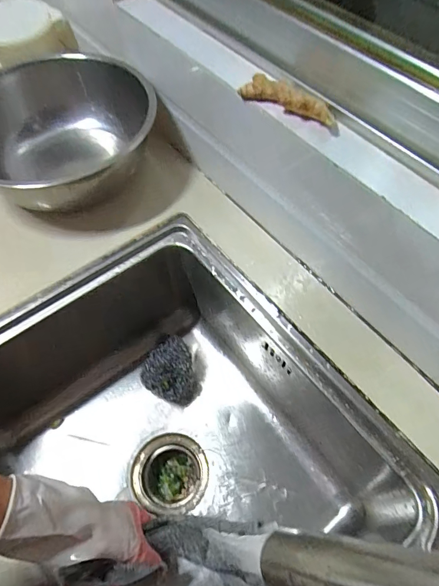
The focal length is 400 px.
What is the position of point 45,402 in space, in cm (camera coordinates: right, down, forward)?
(-26.1, 16.4, 59.2)

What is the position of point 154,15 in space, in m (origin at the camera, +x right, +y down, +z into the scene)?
(-0.091, -0.387, 0.558)

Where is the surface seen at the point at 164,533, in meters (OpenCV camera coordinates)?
(-0.071, 0.307, 0.501)

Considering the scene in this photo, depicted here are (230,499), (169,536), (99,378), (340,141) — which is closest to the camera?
(340,141)

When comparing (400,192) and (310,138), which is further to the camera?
(310,138)

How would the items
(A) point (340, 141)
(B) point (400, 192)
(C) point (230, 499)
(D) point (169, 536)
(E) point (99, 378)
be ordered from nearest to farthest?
1. (B) point (400, 192)
2. (A) point (340, 141)
3. (D) point (169, 536)
4. (C) point (230, 499)
5. (E) point (99, 378)

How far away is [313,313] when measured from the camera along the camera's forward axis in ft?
1.63

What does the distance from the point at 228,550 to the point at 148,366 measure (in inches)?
10.67

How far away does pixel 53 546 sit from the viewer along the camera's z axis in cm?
40.1

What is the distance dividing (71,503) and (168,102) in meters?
0.51

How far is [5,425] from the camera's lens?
55.2 centimetres

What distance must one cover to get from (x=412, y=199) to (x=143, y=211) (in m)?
0.40

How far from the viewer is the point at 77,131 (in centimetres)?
65.5

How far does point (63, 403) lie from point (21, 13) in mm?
718

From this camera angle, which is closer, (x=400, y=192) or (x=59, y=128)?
(x=400, y=192)

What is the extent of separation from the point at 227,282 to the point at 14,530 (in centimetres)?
34.3

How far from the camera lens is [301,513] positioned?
0.54m

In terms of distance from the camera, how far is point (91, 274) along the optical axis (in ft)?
1.70

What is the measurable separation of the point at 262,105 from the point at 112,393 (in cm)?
47.3

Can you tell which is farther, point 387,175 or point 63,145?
point 63,145

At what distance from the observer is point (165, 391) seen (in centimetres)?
58.7

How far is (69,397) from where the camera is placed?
24.10 inches

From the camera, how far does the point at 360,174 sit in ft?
1.20
